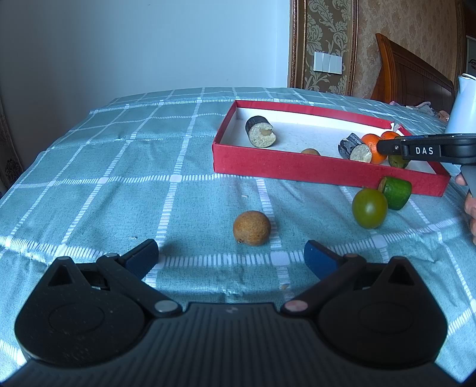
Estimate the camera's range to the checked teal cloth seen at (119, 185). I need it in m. Approximately 0.222 m.
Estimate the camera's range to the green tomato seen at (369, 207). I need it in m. Approximately 0.159 m.
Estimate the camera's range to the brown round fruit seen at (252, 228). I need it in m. Approximately 0.151 m.
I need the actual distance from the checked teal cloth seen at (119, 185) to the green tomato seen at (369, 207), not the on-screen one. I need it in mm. Approximately 248 mm.
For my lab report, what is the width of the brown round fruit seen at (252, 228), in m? Approximately 0.027 m.
